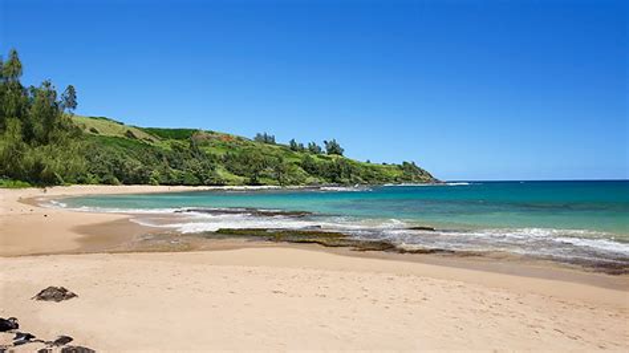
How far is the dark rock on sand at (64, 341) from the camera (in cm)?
744.1
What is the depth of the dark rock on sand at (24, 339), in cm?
743.2
